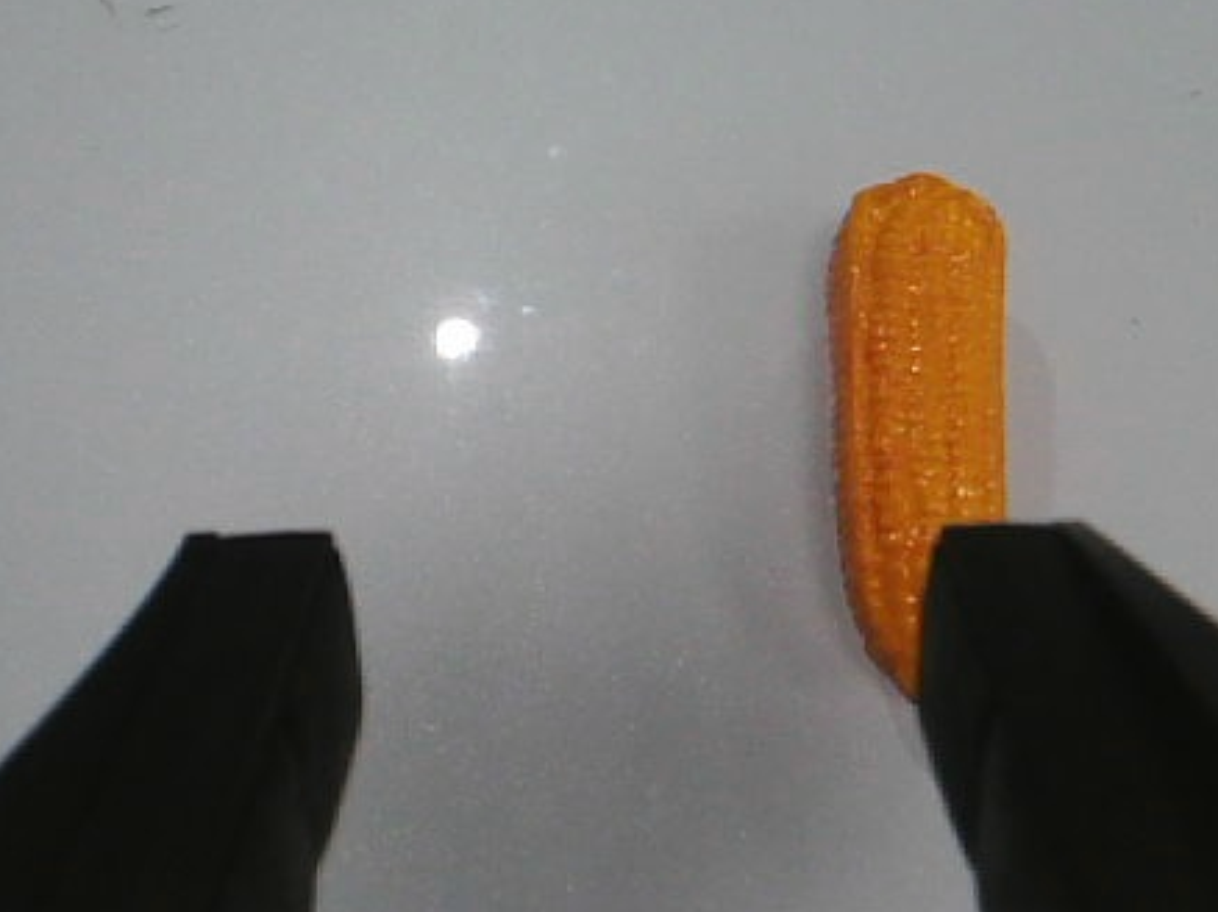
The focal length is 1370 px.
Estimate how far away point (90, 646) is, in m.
0.36
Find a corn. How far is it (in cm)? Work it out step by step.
Location: (919, 273)
Edge pixels: (838, 436), (1002, 436)
Span in the image = 1002 - 838 = 164 px
True span ~ 3.9 cm
Distance = focal length * true span / span in the image = 1370 * 3.9 / 164 = 32.6 cm
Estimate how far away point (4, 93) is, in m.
0.48
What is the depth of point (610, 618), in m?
0.35
